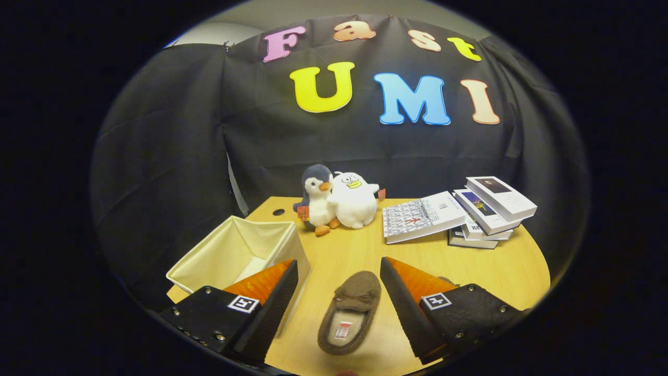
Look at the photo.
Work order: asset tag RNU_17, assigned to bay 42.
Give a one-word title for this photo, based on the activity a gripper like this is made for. Grasping
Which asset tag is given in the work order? The asset tag is RNU_17.
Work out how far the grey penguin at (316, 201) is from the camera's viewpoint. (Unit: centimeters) 51.9
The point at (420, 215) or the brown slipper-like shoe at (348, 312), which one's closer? brown slipper-like shoe
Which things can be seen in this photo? There are two plush toys, a brown shoe, a cream-coloured bin, some books, colourful letters on a black curtain, and a gripper's two fingers.
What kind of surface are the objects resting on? They are resting on a light wooden table.
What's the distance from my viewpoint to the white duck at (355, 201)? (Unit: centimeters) 51.0
